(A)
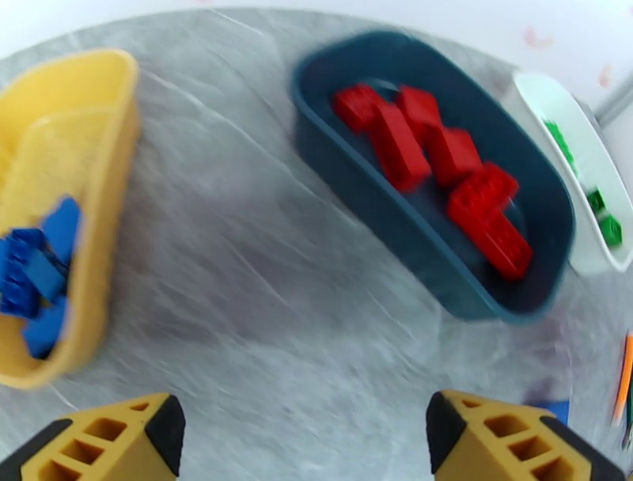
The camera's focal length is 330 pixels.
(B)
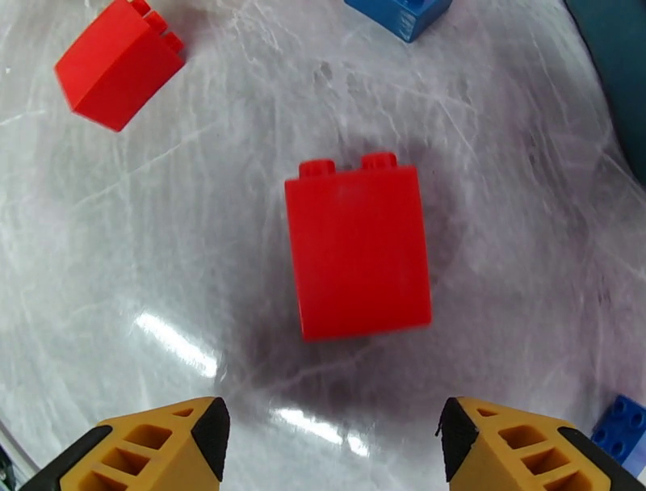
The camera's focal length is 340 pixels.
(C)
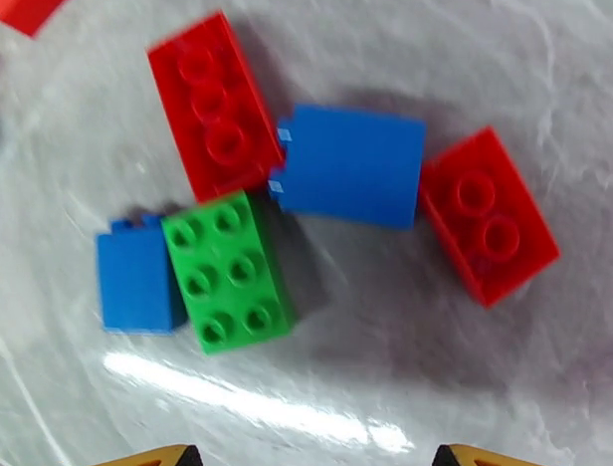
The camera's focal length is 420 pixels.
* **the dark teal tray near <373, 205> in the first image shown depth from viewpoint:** 20.7 cm.
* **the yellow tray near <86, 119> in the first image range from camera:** 23.0 cm.
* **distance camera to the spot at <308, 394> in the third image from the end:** 19.7 cm.
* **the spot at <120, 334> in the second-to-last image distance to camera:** 11.3 cm.
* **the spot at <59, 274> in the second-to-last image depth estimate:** 11.2 cm.
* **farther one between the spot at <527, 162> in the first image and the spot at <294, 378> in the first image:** The spot at <527, 162> in the first image.
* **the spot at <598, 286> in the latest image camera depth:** 13.5 cm.
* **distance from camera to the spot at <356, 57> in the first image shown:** 24.4 cm.
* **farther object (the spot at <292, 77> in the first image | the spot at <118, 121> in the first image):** The spot at <292, 77> in the first image.
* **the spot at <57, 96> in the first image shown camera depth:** 20.4 cm.
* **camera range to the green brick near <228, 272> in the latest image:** 13.1 cm.
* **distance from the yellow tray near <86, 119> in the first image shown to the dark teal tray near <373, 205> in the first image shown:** 25.6 cm.
